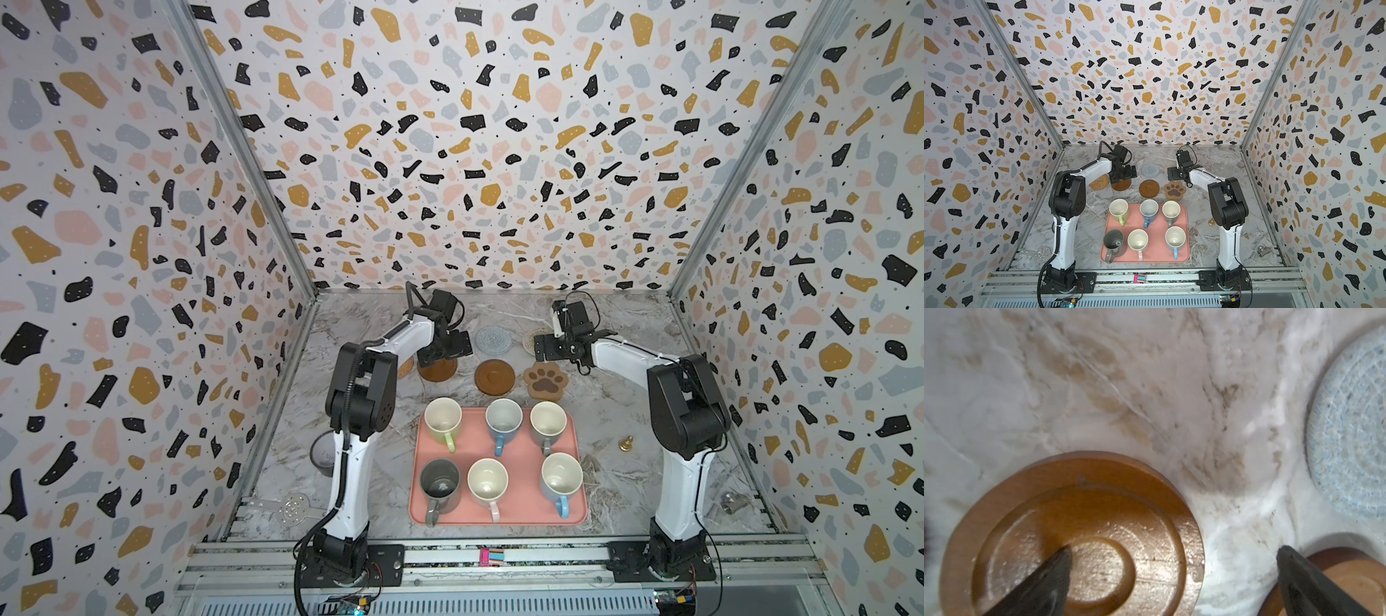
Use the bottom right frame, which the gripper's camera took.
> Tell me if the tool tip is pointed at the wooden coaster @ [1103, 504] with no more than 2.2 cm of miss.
no
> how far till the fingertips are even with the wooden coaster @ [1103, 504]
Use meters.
0.010 m more.
